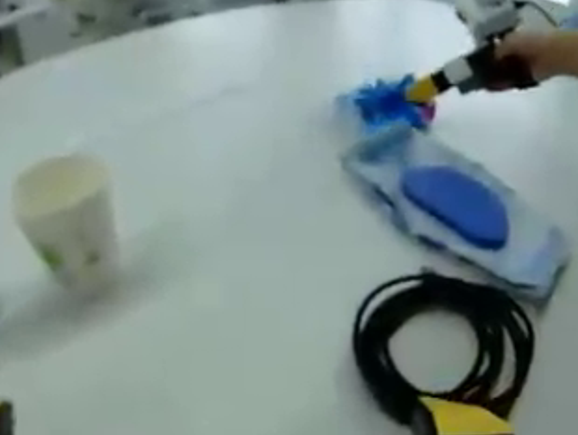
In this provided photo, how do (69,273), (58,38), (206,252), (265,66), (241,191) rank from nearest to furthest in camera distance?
(69,273)
(206,252)
(241,191)
(265,66)
(58,38)

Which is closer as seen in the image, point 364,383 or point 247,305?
point 364,383

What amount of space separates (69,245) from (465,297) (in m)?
0.249

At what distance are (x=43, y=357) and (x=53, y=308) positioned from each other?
0.040 m

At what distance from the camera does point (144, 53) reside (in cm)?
73.7

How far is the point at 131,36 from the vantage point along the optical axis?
2.965 ft

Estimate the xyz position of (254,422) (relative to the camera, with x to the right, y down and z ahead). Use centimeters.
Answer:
(-1.4, 10.4, 18.2)

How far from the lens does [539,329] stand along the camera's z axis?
0.232 metres

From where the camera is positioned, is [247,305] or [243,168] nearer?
[247,305]

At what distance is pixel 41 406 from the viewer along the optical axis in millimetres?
172

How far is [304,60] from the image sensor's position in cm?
66.1

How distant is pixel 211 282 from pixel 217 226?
59 mm

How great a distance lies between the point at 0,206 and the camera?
0.318 m

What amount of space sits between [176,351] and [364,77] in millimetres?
524

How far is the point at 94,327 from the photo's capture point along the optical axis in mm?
220

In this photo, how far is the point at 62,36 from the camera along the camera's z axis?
95.07 inches

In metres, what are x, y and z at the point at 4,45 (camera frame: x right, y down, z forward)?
(-2.007, -1.329, 2.162)

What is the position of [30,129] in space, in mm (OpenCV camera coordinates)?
(-354, -130, 459)

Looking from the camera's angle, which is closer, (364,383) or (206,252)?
(364,383)

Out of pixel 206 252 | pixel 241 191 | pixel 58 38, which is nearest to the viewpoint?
pixel 206 252

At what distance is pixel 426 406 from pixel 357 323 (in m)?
0.107

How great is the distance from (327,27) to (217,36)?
0.947 ft

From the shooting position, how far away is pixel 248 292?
0.829 feet
